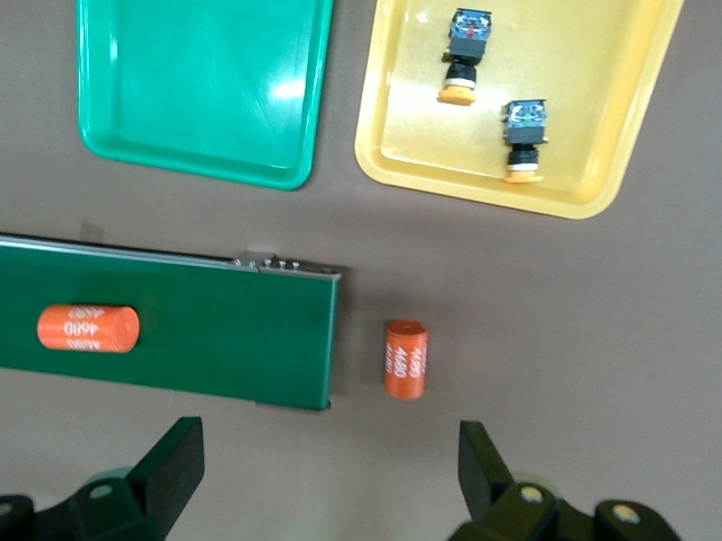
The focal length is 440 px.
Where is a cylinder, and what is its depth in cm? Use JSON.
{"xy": [79, 327], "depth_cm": 43.6}
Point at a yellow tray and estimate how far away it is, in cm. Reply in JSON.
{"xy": [582, 55], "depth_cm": 42.2}
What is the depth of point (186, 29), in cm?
44.5
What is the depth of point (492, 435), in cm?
54.6
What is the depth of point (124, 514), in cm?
9.8
